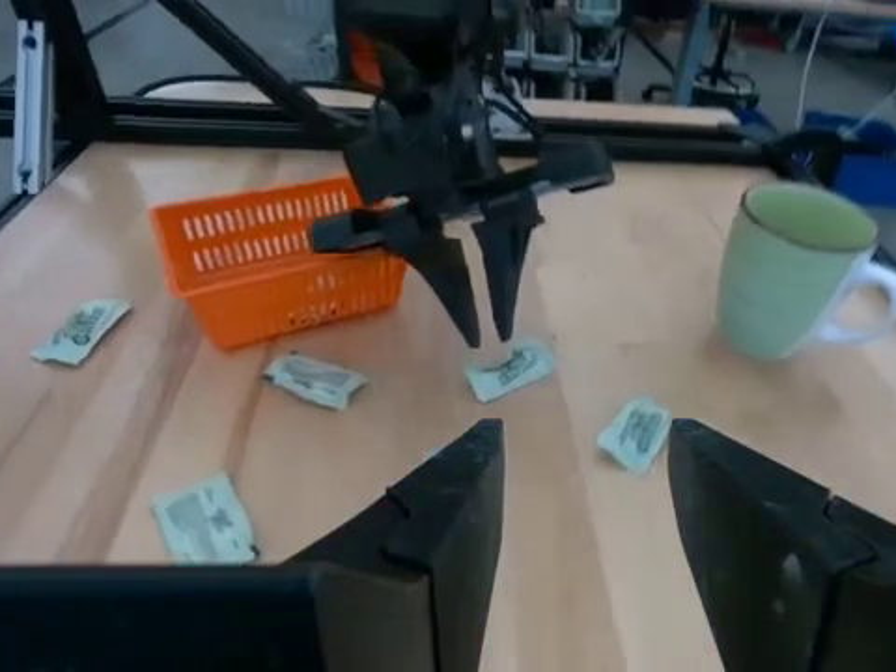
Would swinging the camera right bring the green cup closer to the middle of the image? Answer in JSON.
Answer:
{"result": "yes"}
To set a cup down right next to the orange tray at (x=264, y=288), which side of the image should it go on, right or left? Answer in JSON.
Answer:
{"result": "left"}
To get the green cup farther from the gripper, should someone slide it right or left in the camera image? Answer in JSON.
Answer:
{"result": "right"}
